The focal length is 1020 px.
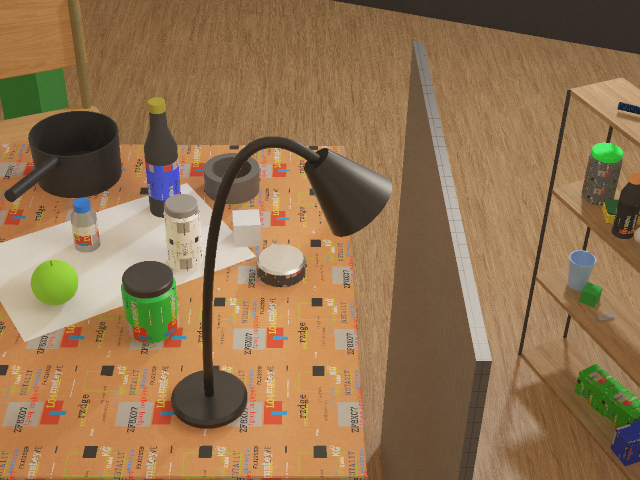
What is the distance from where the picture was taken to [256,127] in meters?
3.96

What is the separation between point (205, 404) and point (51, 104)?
7.457 feet

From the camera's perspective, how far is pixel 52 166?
73.77 inches

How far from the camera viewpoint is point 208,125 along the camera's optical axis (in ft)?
13.02

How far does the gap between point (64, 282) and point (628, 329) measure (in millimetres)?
1551

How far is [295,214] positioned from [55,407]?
610 millimetres

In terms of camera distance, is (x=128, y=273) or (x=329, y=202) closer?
(x=329, y=202)

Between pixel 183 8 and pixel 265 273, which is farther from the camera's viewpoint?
pixel 183 8

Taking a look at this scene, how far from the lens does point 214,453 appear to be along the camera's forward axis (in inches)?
57.41

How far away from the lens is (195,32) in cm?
461.2

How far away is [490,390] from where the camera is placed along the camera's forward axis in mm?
2858

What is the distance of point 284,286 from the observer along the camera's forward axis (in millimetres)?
1747

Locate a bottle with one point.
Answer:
[160,159]

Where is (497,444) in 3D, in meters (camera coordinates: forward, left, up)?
(2.700, -0.469, -0.541)

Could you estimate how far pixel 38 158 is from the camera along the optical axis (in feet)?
6.31

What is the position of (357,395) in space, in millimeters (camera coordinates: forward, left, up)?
(1554, -57, -237)

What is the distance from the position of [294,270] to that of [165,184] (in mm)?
310

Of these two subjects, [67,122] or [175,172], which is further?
[67,122]
